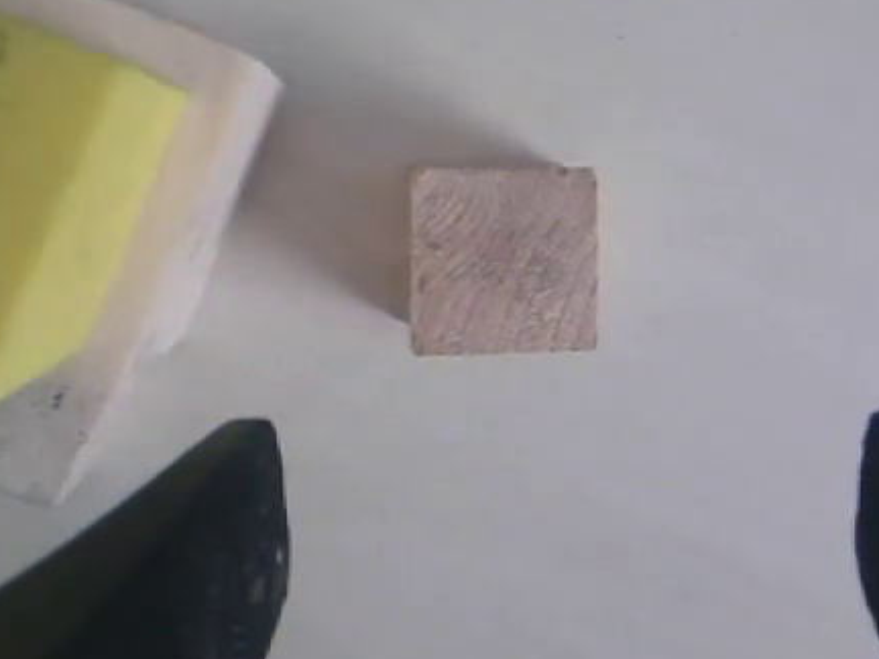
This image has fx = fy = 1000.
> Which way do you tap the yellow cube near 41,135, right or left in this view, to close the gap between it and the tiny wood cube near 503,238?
Right.
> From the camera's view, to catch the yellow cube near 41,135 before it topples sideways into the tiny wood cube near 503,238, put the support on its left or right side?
Right.
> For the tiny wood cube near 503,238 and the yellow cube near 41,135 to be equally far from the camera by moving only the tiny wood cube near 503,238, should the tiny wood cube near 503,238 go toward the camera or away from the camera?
Toward the camera.
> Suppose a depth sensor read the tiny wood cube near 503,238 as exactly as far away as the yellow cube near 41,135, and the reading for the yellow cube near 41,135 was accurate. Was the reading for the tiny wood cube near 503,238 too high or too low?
Too low.
